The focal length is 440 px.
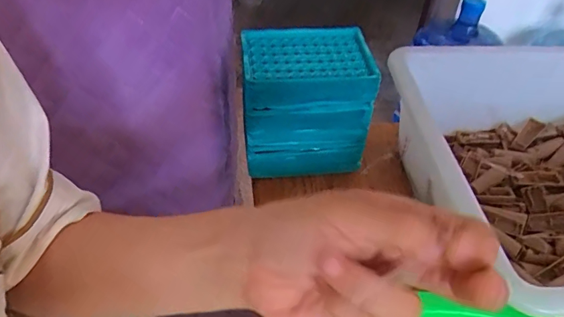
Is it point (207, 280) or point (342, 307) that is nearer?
point (342, 307)

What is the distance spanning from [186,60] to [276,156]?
142mm

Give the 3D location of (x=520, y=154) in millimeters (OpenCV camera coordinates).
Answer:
(268, -5, 499)

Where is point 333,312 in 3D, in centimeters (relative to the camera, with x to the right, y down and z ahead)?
(2.1, 6.3, 18.0)

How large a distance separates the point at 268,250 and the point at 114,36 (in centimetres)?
29.1

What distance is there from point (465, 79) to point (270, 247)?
469 millimetres

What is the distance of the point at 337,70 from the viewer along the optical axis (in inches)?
17.22

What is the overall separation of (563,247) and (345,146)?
224mm

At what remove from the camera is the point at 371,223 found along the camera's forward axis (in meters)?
0.176

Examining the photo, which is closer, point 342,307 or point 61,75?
point 342,307

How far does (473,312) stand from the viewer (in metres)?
0.278

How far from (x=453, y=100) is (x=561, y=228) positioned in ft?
0.864

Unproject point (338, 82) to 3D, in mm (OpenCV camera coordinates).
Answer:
(55, -74, 432)

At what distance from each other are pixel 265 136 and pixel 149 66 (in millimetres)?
134

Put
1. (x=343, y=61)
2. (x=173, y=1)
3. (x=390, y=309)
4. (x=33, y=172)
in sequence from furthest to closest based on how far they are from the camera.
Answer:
(x=343, y=61), (x=173, y=1), (x=33, y=172), (x=390, y=309)

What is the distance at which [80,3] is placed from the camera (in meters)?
0.391

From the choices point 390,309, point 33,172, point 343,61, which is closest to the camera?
point 390,309

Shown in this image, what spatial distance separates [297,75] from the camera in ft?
1.406

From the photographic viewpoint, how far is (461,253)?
163mm

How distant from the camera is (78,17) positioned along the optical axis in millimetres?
393

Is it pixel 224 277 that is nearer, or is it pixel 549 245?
pixel 224 277

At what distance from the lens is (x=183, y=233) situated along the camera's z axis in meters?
0.243

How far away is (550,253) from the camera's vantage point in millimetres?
398
